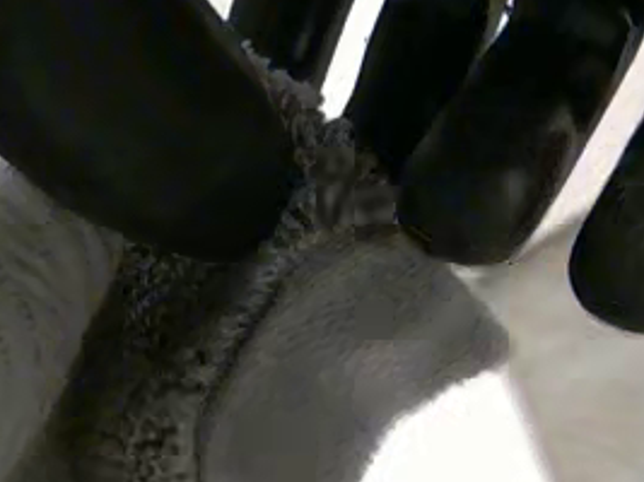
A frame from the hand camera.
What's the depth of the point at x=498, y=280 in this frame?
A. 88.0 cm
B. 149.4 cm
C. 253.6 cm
A
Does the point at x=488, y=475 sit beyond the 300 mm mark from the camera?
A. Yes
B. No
A
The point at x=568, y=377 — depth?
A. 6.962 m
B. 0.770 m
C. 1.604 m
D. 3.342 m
B
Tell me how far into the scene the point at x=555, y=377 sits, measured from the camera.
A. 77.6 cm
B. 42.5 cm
A
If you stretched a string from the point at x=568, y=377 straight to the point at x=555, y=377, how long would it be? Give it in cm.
1.1 cm
